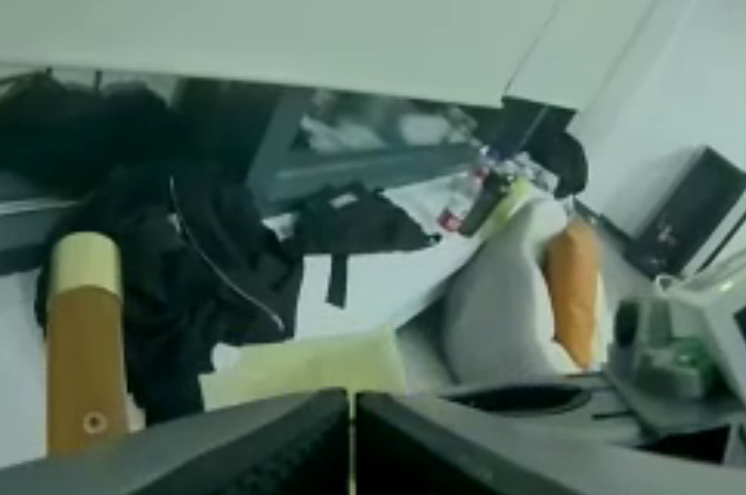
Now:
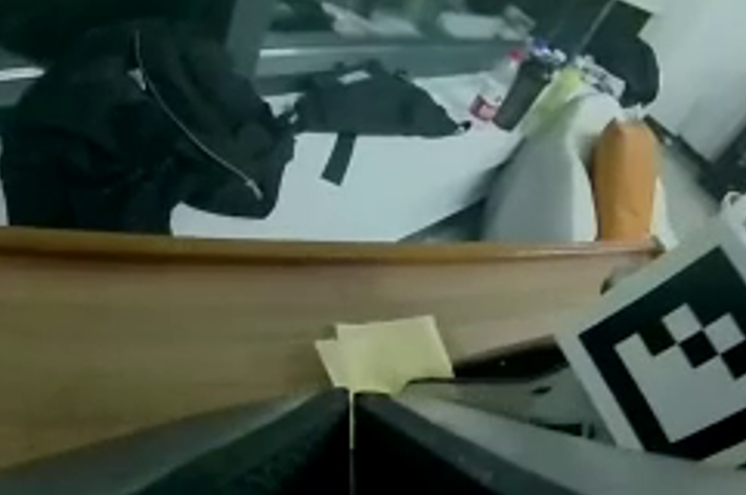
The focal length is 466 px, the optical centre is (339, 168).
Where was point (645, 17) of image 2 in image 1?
[572, 114]
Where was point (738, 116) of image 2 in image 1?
[656, 196]
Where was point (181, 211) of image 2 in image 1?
[219, 350]
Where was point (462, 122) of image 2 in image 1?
[433, 234]
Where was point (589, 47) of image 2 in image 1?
[526, 146]
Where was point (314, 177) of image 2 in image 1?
[320, 302]
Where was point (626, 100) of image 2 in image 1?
[560, 192]
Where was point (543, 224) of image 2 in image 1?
[504, 324]
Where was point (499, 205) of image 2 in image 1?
[461, 306]
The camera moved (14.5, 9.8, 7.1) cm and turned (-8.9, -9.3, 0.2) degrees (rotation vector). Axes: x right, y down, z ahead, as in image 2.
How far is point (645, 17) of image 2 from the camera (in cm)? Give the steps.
Same point in image 1: (572, 114)
Lens distortion: too large to triangulate
Estimated depth ≈ 225.9 cm
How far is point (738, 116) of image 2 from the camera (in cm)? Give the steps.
Same point in image 1: (656, 196)
Lens distortion: too large to triangulate
Estimated depth ≈ 260.2 cm
